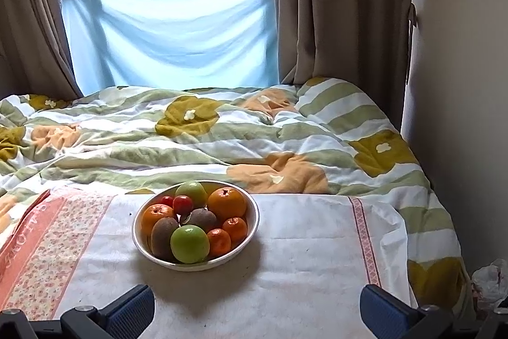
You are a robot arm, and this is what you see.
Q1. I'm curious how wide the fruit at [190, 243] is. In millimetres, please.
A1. 54 mm

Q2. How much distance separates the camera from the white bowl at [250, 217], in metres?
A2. 0.535 m

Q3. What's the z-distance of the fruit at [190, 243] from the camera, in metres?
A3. 0.448 m

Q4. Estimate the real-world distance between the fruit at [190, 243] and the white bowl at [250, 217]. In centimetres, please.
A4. 12.3 cm

